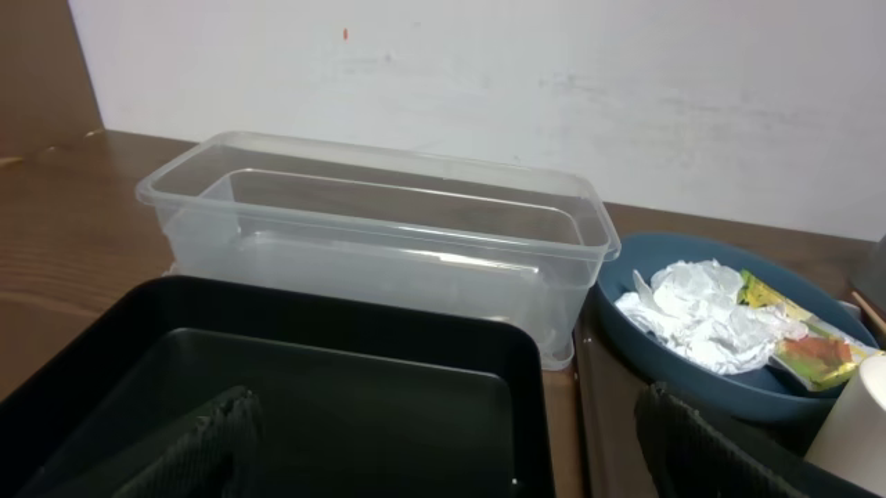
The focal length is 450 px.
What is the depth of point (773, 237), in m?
0.577
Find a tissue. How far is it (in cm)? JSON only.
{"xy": [724, 334], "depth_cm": 34.6}
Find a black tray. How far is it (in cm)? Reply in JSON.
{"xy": [398, 389], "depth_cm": 29.9}
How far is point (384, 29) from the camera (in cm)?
53.9
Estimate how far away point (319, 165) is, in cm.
40.1
